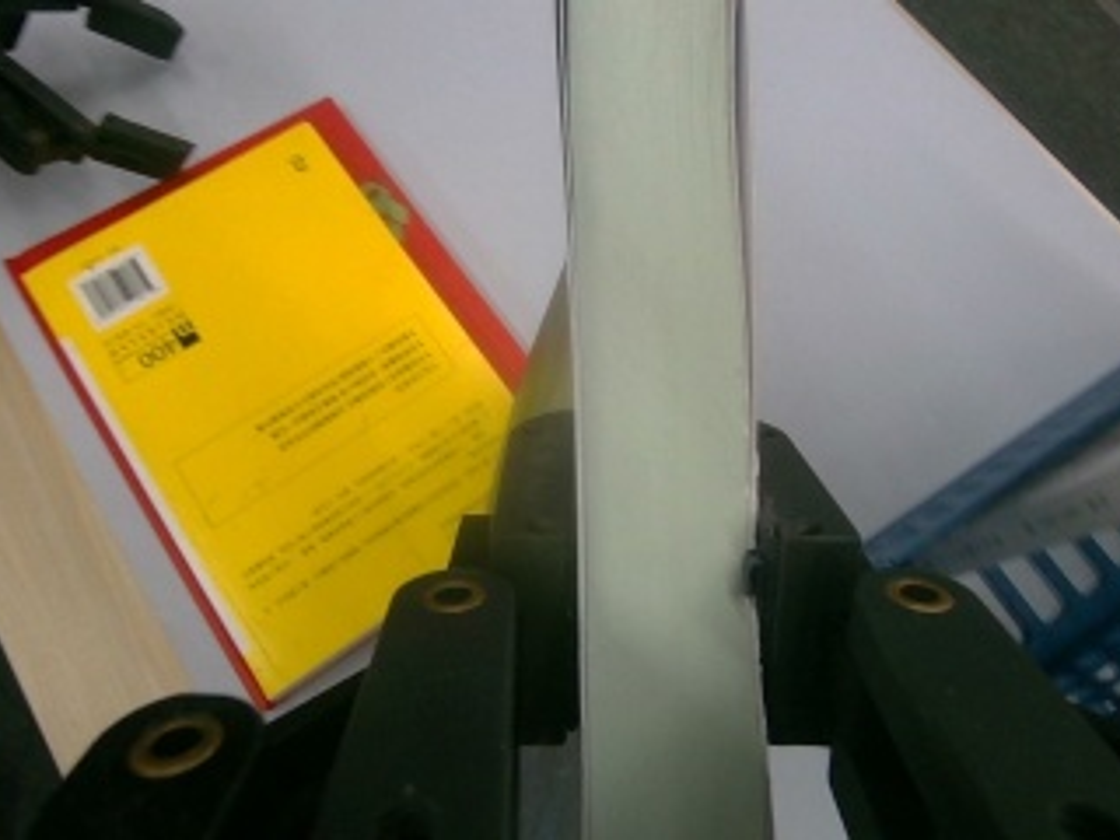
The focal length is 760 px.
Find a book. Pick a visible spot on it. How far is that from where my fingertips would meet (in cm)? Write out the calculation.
Where the fingertips would meet: pixel (629, 465), depth ≈ 11.2 cm
Book: pixel (285, 344), depth ≈ 32.9 cm
Ahead = object depth - fingertip depth = 32.9 - 11.2 = 21.7 cm
Right of the fingertips ≈ -13.2 cm
Down from the fingertips ≈ -3.9 cm
Straight-line distance = √(ahead² + right² + down²) = √(21.7² + (-13.2)² + (-3.9)²) = 25.7 cm
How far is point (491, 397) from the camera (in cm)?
32.4
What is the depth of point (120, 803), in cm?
5.3
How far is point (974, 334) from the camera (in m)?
0.38
